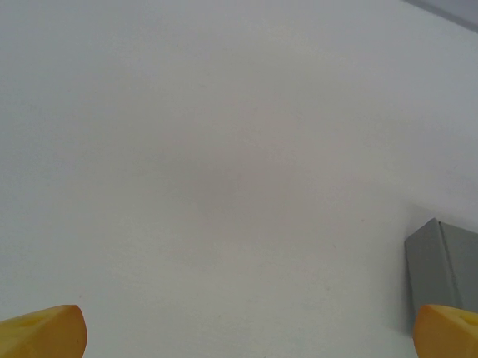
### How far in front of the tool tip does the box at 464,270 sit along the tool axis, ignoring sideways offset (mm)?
Around 127 millimetres

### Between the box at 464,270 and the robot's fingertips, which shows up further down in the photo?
The robot's fingertips

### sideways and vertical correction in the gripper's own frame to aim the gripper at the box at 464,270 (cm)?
Right: 15.7 centimetres, down: 8.2 centimetres

